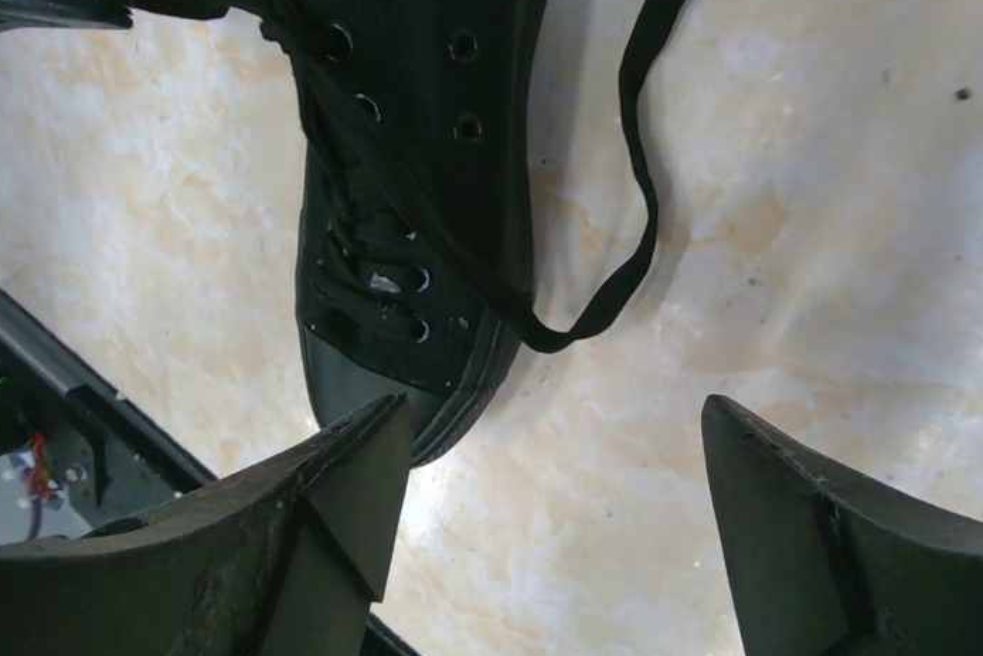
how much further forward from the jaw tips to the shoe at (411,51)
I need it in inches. 2.6 inches more.
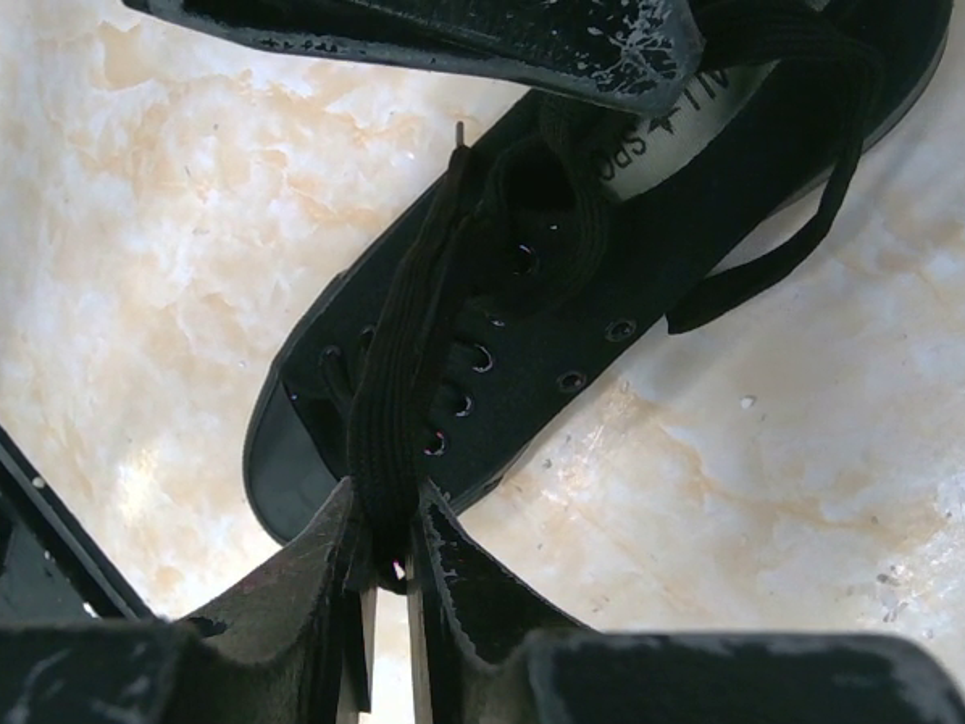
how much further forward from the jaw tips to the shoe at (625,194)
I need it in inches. 2.4 inches more.
